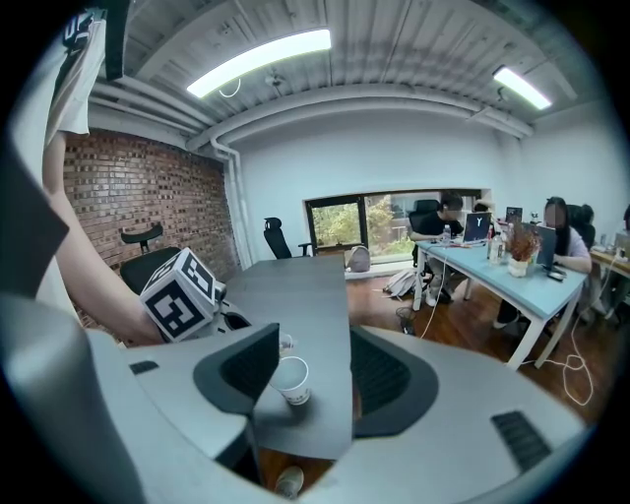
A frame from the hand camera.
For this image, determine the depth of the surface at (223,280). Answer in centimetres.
211.0 cm
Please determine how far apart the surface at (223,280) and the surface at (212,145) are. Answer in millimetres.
1947 mm
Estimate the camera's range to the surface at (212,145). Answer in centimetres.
145.5 cm
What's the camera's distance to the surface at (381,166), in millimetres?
1905 mm
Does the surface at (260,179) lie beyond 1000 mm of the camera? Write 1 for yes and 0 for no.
1
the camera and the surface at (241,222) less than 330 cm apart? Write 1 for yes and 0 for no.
1
